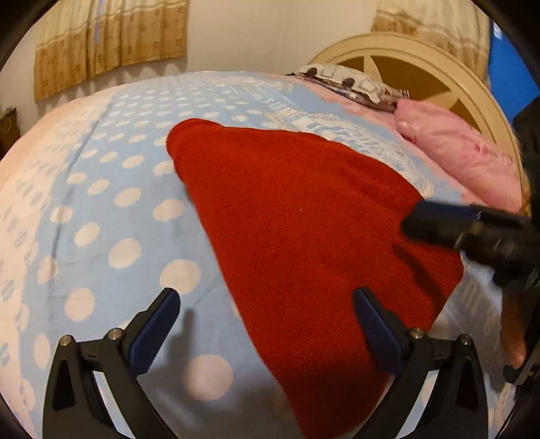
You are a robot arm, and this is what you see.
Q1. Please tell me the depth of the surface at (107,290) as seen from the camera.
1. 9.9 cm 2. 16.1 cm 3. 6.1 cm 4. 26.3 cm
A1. 1

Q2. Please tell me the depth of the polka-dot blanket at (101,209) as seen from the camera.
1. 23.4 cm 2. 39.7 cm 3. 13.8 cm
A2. 3

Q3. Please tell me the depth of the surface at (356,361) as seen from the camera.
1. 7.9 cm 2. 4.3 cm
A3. 1

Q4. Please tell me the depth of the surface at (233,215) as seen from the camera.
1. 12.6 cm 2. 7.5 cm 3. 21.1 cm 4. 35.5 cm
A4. 1

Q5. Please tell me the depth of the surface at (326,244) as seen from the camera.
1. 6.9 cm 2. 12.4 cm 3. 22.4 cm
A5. 2

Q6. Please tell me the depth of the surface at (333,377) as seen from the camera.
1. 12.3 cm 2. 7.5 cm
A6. 2

